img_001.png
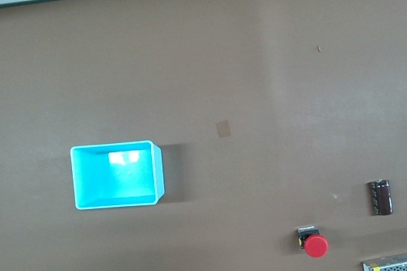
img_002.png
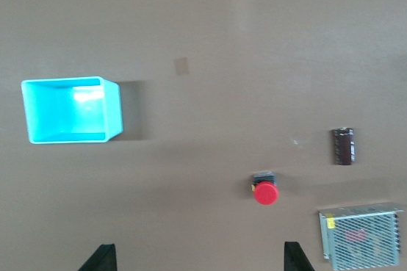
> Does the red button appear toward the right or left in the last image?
right
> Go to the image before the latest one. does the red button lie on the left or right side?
right
